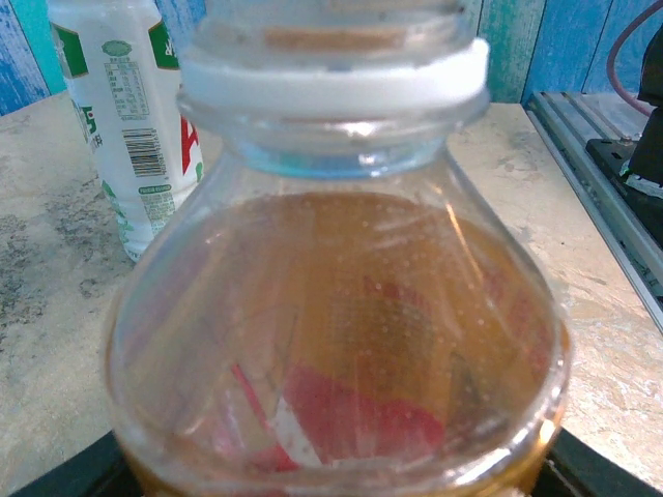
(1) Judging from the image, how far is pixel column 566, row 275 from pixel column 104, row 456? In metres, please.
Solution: Somewhere around 0.280 metres.
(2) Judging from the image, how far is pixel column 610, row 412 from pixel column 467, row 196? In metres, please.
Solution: Somewhere around 0.208 metres.
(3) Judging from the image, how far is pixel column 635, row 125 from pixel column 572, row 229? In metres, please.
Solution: Somewhere around 0.284 metres.
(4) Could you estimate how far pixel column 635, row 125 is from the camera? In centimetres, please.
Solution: That's 48.4 centimetres.
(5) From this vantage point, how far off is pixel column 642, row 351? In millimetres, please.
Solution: I'd estimate 217 millimetres.
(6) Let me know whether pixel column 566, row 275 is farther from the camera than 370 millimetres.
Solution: no
